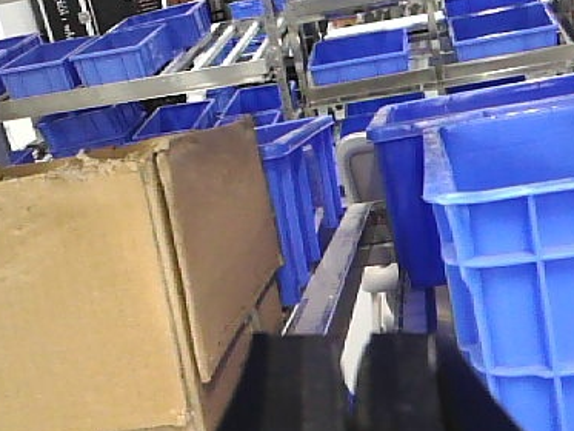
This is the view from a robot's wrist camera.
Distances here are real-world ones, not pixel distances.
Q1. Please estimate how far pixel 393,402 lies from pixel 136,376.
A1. 35.8 centimeters

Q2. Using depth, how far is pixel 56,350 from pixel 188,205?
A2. 10.7 centimeters

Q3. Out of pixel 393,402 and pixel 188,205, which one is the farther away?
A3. Pixel 188,205

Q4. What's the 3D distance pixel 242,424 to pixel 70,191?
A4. 34.1 centimeters

